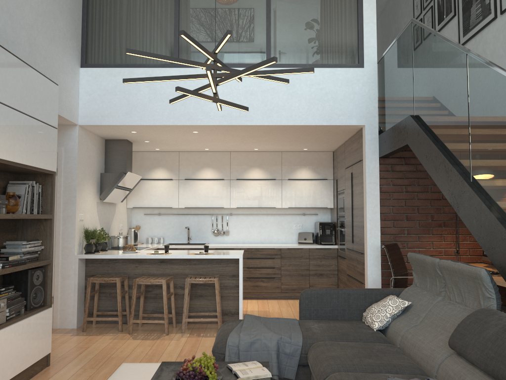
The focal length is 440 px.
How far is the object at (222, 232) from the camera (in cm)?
754.8
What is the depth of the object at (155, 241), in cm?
749.9
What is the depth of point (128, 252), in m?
5.532
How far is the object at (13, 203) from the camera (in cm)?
344.7
